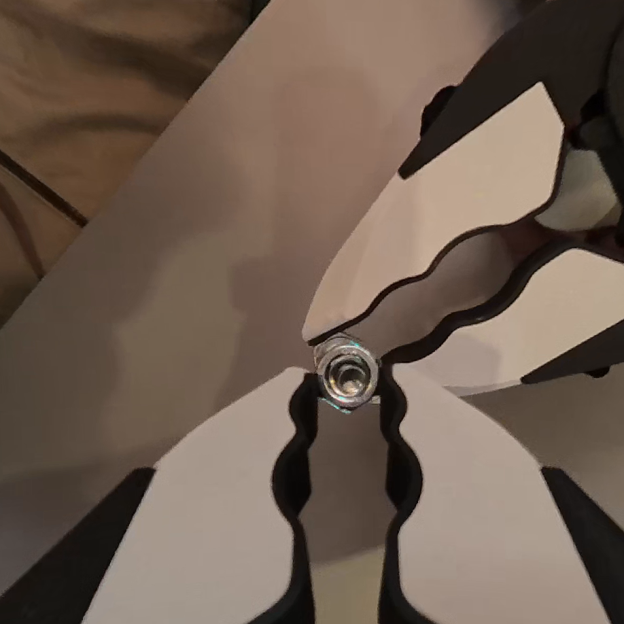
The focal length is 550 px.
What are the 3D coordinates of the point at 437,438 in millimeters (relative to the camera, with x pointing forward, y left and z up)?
(98, -24, -24)

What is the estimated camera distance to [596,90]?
0.477 feet

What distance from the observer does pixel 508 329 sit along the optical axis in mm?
159

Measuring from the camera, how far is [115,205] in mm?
310

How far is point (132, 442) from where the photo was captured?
0.941 feet

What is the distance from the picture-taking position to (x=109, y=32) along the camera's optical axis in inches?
13.20

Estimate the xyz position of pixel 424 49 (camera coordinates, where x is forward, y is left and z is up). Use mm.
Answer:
(298, -58, 124)

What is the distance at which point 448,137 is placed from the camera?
15.3 centimetres

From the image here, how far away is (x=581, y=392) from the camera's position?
10.09 inches

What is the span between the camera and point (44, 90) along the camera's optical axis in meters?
0.33

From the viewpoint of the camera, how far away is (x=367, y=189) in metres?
0.29
